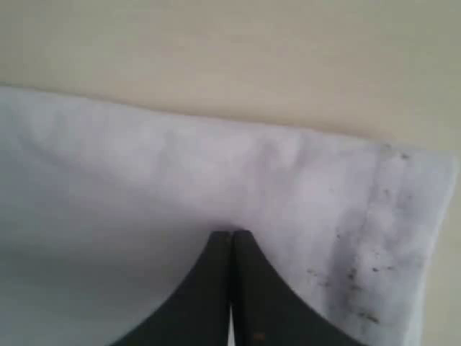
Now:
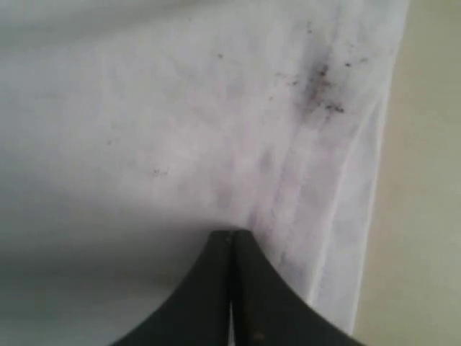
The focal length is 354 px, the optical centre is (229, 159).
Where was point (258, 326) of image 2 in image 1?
on the gripper
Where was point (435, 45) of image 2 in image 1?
out of view
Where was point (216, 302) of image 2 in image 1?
on the gripper
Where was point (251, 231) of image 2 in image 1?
moved
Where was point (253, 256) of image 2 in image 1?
on the gripper
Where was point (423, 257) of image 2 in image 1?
out of view
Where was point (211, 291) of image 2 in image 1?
on the gripper
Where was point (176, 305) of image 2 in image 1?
on the gripper
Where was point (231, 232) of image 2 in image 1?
on the gripper
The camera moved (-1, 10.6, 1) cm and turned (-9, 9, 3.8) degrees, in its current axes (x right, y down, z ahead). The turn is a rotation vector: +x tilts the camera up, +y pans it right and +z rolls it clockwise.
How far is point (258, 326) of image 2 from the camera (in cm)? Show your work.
Same point in image 1: it moves with the camera, so can't triangulate
Estimated depth ≈ 6.6 cm
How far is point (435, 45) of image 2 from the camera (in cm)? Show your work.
Same point in image 1: out of view, so can't triangulate
Estimated depth ≈ 12.4 cm
